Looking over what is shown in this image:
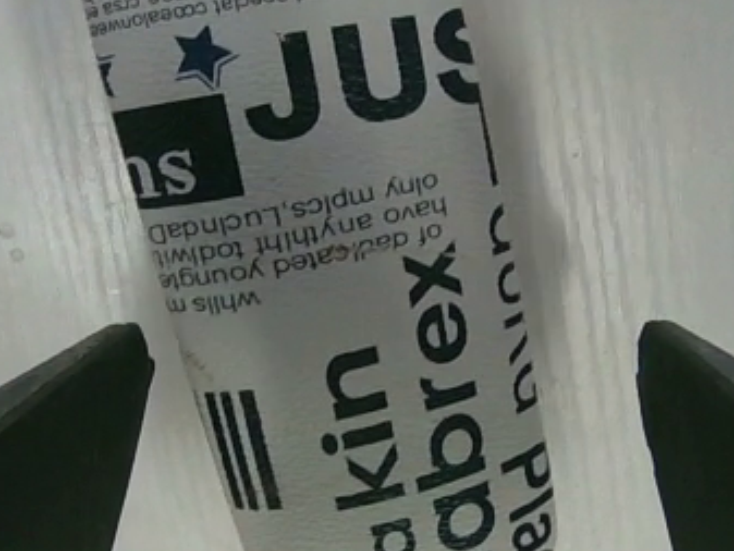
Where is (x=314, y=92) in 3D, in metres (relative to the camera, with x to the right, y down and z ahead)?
(-0.008, -0.028, 0.130)

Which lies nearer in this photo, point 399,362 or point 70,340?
point 399,362

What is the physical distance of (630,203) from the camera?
17.2cm

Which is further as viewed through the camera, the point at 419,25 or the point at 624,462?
the point at 624,462

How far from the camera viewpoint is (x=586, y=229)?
0.173m

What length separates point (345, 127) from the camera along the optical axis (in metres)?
0.132

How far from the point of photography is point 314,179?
0.133m

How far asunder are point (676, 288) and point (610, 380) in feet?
0.079

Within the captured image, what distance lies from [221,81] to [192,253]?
0.027m

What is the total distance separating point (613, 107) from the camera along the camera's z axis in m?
0.166

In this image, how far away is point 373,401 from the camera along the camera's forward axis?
0.143 metres

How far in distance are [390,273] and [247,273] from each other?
0.91 inches

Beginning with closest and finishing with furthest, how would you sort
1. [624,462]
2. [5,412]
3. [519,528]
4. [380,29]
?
1. [5,412]
2. [380,29]
3. [519,528]
4. [624,462]

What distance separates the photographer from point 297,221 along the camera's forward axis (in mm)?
133

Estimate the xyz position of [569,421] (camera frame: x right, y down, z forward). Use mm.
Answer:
(44, 32, 186)

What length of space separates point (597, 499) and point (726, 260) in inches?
2.39

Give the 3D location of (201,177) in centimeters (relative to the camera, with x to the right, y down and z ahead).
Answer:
(-2.5, -1.5, 13.1)

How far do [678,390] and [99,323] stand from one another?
0.113m

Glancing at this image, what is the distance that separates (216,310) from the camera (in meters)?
0.137

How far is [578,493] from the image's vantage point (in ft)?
0.626

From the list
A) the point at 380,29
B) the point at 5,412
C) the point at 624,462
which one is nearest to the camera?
the point at 5,412

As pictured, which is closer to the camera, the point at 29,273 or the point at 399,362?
the point at 399,362
